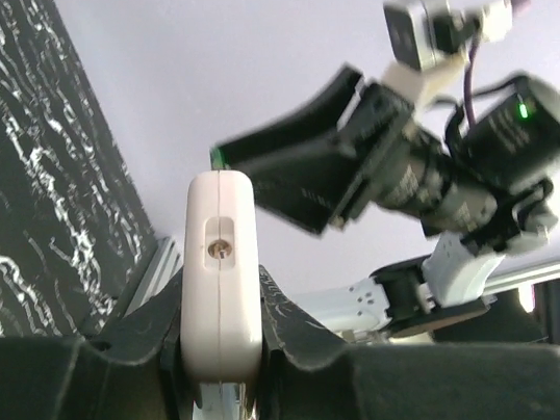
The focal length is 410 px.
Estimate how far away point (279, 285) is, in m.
0.884
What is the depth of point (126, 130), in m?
0.750
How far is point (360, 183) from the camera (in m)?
0.267
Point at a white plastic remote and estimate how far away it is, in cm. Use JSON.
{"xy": [221, 310], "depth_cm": 8.1}
